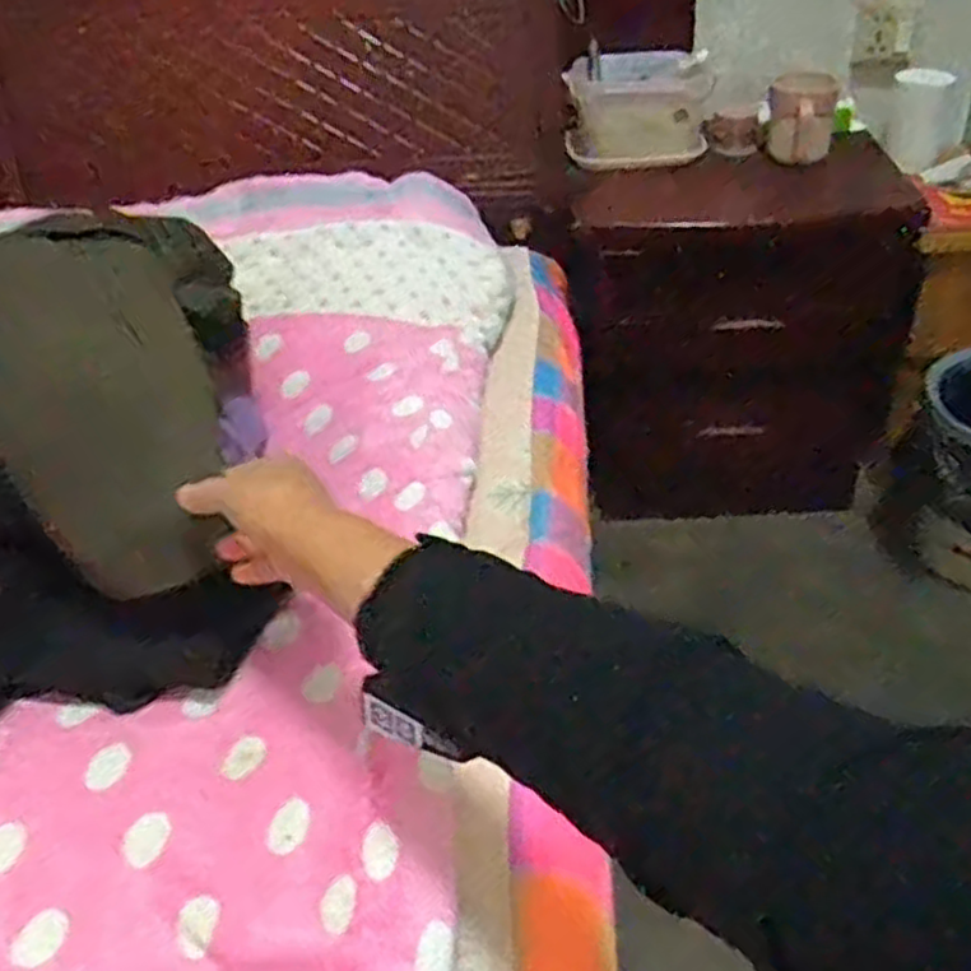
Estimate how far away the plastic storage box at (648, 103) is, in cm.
127.9
